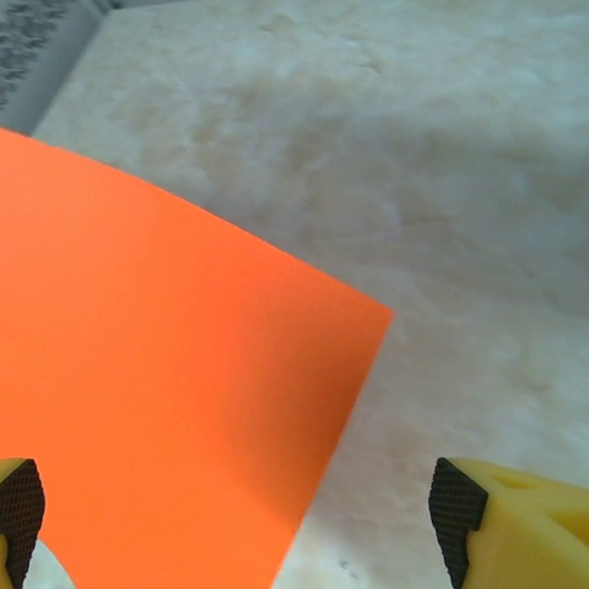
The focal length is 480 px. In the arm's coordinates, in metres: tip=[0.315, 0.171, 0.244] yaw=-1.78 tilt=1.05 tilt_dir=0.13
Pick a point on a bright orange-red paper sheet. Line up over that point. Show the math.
Bright orange-red paper sheet: pixel (178, 368)
Spot straight below the gripper: (442, 536)
Gap right in the picture ≈ -0.045 m
Gap up in the picture ≈ 0.045 m
Picture right, in the arm's axes = (cos(yaw), sin(yaw)) = (cos(-1.78), sin(-1.78)) = (-0.208, -0.978)
Picture up, in the arm's axes = (-sin(yaw), cos(yaw)) = (0.978, -0.208)
Move = gap right · picture right + gap up · picture up = -0.045 · (-0.208, -0.978) + 0.045 · (0.978, -0.208) = (0.053, 0.035) m
Goal = tip + move = (0.315, 0.171) + (0.053, 0.035) = (0.368, 0.206) m
Length of the move = √(0.053² + 0.035²) = 0.064 m
Lined up before moving (within 0.02 m)? 0.064 ≥ 0.02, so no
